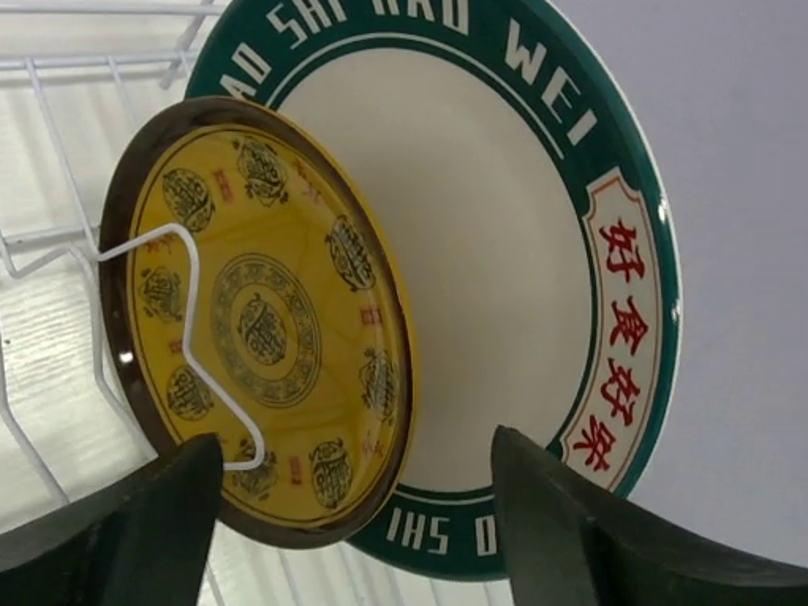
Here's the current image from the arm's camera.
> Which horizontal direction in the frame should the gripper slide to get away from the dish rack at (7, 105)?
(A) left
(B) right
B
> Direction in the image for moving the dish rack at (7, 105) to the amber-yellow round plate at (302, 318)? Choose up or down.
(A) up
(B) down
B
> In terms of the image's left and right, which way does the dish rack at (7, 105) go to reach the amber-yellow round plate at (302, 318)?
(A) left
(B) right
B
